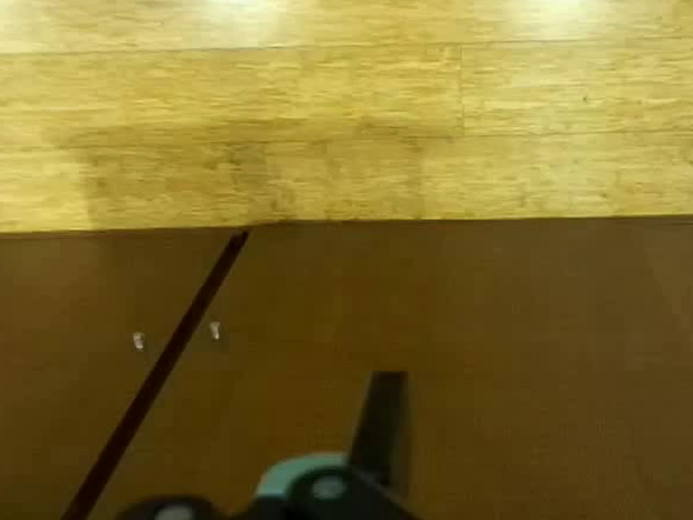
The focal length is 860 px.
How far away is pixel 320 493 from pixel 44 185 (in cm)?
128.4

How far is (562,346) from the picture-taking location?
0.90 meters

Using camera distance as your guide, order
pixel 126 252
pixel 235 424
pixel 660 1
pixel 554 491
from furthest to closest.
pixel 126 252 → pixel 660 1 → pixel 235 424 → pixel 554 491

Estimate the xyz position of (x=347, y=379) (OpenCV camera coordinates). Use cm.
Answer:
(0.3, 12.3, 89.4)

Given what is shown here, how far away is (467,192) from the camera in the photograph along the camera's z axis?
121.9 centimetres

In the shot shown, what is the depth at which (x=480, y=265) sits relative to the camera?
3.635 feet

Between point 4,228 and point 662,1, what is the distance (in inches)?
38.53

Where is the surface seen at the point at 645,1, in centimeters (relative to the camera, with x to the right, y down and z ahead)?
(38.0, -33.0, 107.6)

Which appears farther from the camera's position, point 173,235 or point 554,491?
point 173,235

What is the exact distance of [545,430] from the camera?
2.531ft

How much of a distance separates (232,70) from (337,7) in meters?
0.17

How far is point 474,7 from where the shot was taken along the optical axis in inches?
44.00

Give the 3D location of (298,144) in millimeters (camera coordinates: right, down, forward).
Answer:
(-63, -160, 1235)

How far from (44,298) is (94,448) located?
14.43 inches

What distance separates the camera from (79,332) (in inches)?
42.03

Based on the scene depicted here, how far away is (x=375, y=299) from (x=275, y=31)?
0.39m

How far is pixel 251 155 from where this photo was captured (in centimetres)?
125.7

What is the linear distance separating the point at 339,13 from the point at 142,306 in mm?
449

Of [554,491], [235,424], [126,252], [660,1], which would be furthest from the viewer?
[126,252]

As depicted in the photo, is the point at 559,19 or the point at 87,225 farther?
the point at 87,225

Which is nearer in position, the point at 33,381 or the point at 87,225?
the point at 33,381

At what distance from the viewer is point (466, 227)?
4.023 feet

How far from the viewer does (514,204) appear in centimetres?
121.4
